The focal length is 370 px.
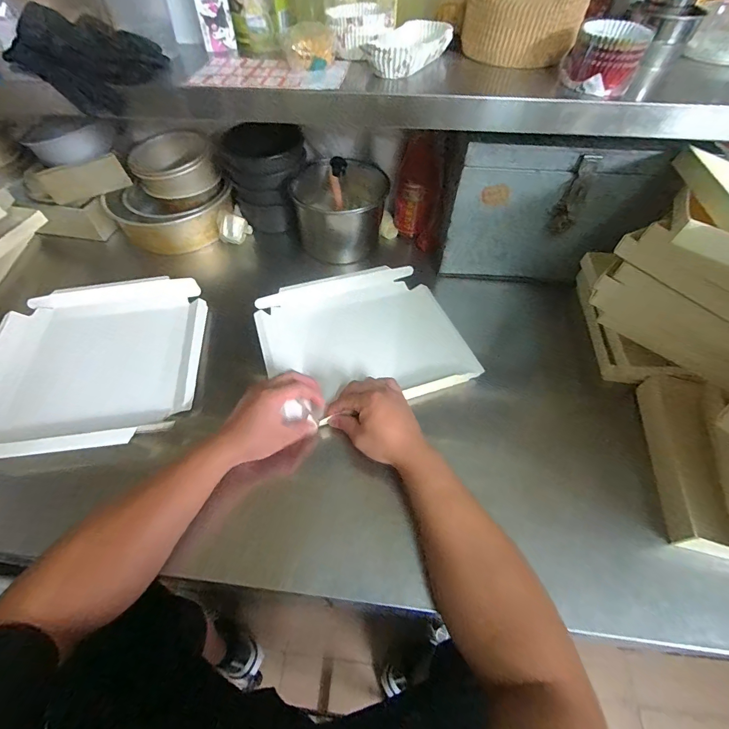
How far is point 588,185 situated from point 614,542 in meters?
0.490

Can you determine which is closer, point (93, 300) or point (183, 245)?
point (93, 300)

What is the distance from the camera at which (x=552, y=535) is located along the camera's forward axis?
465mm

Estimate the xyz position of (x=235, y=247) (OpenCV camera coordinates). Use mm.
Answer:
(-287, -261, 791)

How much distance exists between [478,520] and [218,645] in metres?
0.856

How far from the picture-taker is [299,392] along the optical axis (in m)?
0.478

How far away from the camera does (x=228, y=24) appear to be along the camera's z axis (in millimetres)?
515

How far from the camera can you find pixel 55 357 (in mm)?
586

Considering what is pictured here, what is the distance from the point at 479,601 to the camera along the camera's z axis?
36.1 centimetres

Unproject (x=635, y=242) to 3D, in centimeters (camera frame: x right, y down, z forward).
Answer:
(32.9, -15.0, 45.4)

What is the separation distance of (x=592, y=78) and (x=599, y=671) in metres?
1.298

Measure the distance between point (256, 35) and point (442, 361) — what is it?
1.864ft

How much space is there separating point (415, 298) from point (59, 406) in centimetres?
60.1

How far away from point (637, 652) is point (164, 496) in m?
1.186

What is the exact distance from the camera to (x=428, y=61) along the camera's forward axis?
47.4 centimetres

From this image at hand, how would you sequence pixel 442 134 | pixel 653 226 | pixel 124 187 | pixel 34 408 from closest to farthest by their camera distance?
pixel 653 226 < pixel 34 408 < pixel 442 134 < pixel 124 187

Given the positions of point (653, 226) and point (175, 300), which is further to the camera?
point (175, 300)

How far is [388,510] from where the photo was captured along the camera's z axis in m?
0.463

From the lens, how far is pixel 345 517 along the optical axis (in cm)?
46.6

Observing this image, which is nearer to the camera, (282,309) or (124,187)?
(282,309)

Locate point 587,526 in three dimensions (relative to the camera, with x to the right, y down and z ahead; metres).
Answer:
(0.274, 0.198, 0.468)

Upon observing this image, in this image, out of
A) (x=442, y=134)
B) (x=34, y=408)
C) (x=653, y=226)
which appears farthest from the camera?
(x=442, y=134)

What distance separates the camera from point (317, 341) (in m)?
0.617
